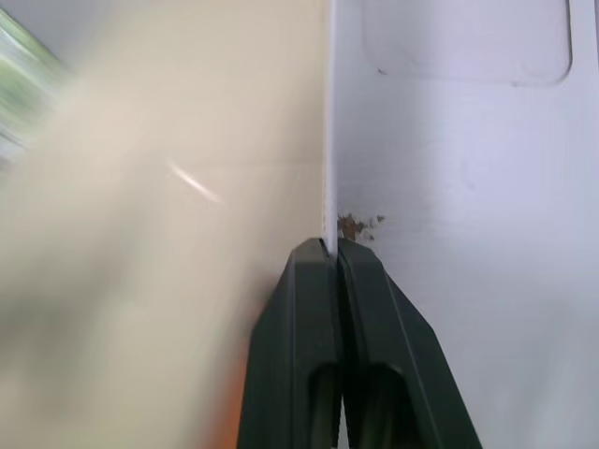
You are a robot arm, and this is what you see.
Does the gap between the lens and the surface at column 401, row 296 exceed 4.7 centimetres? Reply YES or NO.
YES.
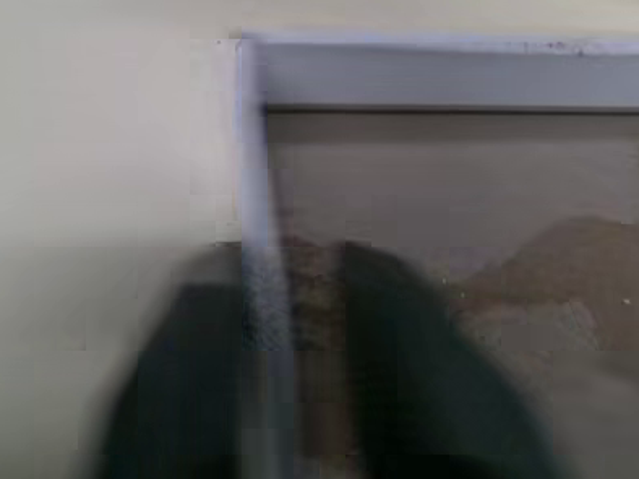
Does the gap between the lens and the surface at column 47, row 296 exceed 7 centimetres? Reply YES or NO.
YES.
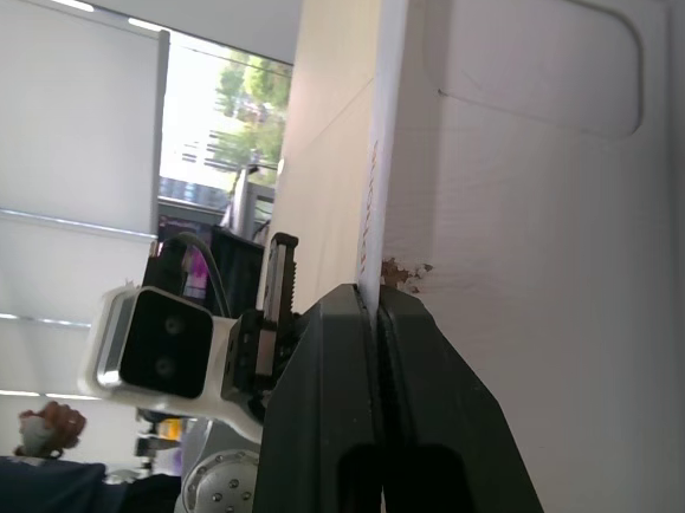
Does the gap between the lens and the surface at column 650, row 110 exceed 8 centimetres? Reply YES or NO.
YES.
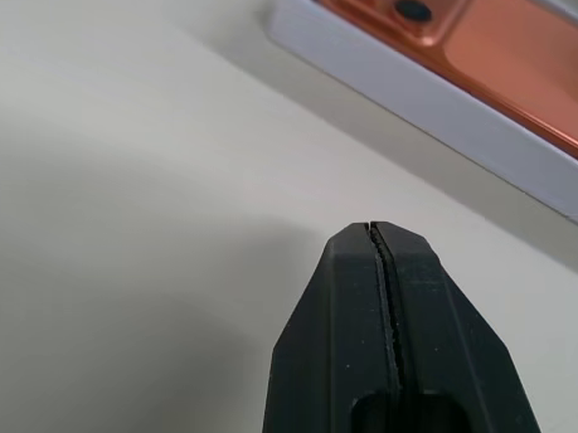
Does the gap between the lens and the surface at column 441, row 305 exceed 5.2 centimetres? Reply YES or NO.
YES.
